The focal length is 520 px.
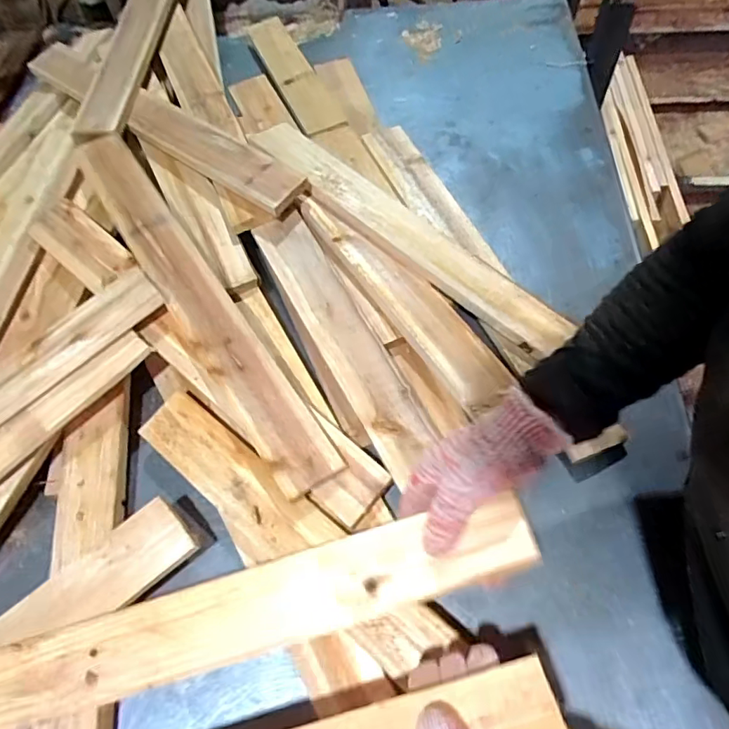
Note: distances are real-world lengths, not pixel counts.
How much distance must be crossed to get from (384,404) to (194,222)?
1.066ft

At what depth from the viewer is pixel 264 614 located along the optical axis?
1.264ft

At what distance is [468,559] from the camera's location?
0.39 metres

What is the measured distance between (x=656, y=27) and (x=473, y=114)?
1.54 meters

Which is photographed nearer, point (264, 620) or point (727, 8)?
point (264, 620)

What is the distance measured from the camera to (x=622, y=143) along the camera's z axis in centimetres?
98.4

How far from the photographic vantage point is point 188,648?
1.249 ft

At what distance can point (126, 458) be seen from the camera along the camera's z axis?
0.52 metres

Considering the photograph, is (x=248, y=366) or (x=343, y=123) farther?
(x=343, y=123)

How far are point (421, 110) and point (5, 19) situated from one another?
1074 mm

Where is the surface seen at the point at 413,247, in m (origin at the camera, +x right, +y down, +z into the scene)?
(0.055, -0.131, 0.589)

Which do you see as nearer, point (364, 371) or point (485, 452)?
point (485, 452)

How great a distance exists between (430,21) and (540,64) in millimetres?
221

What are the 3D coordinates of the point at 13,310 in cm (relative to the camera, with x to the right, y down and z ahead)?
(-38.2, -5.9, 57.2)

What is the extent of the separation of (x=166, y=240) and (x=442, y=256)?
30.2 cm

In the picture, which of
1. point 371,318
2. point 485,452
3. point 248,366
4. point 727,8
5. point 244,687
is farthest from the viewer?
point 727,8

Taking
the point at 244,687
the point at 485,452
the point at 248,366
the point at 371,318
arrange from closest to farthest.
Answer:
the point at 485,452 < the point at 244,687 < the point at 248,366 < the point at 371,318

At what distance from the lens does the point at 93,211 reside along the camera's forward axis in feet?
2.03

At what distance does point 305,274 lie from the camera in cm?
58.3

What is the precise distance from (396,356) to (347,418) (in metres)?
0.09

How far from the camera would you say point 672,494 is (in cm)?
49.1

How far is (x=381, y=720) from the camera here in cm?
34.1

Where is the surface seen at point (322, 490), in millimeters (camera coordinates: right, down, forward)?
(-38, 114, 475)
